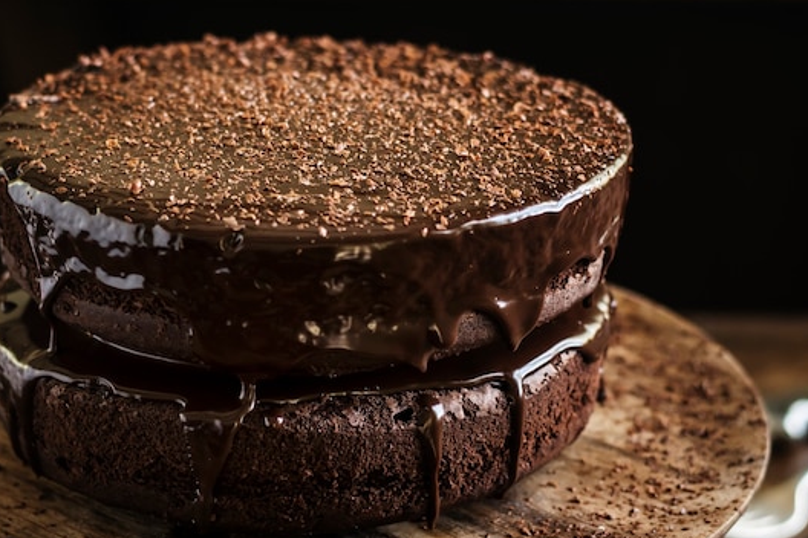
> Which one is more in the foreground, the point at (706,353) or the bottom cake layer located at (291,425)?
the bottom cake layer located at (291,425)
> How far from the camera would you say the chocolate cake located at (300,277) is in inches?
22.9 inches
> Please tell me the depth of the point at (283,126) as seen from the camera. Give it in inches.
26.0 inches
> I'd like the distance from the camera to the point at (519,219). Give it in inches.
23.8 inches
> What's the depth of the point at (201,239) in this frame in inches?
22.8 inches
